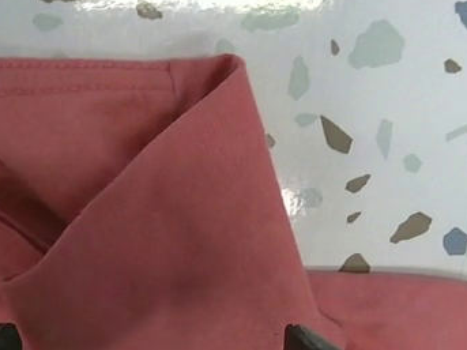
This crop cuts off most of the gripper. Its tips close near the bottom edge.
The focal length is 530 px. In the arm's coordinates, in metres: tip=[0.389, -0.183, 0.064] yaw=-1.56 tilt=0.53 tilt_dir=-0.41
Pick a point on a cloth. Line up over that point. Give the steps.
Cloth: pixel (86, 202)
Spot straight below the gripper: (130, 287)
Gap right in the picture ≈ -0.012 m
Gap up in the picture ≈ 0.026 m
Picture right, in the arm's axes = (cos(yaw), sin(yaw)) = (cos(-1.56), sin(-1.56)) = (0.011, -1.000)
Picture up, in the arm's axes = (-sin(yaw), cos(yaw)) = (1.000, 0.011)
Move = gap right · picture right + gap up · picture up = -0.012 · (0.011, -1.000) + 0.026 · (1.000, 0.011) = (0.026, 0.012) m
Goal = tip + move = (0.389, -0.183) + (0.026, 0.012) = (0.415, -0.171) m
Distance to move = √(0.026² + 0.012²) = 0.029 m
Lined up before the move (within 0.02 m)? 0.029 ≥ 0.02, so no
